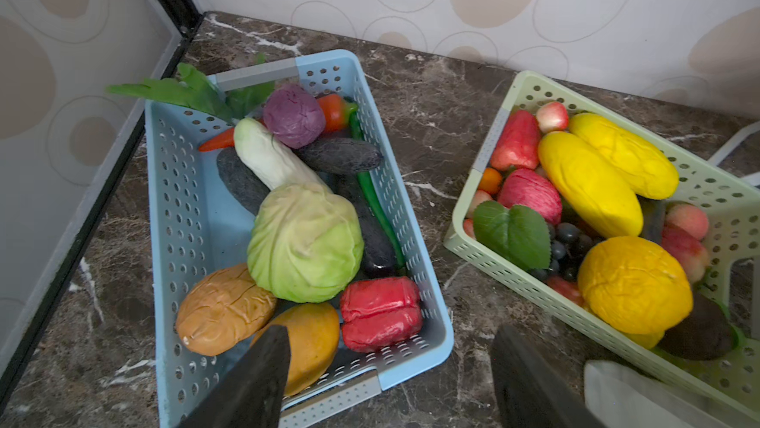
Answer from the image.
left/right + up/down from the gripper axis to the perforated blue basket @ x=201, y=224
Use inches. left 7.6 in; down 3.5 in
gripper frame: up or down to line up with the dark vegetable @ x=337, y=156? down
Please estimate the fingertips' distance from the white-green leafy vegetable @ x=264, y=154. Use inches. 9.3 in
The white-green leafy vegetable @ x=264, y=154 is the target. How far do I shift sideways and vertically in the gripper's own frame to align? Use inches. left 4.7 in; down 0.8 in
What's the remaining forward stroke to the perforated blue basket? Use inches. 7.5 in
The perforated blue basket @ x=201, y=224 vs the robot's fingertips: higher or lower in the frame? higher
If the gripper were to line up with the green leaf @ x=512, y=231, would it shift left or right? right
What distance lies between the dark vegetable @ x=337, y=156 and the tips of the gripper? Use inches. 8.7 in
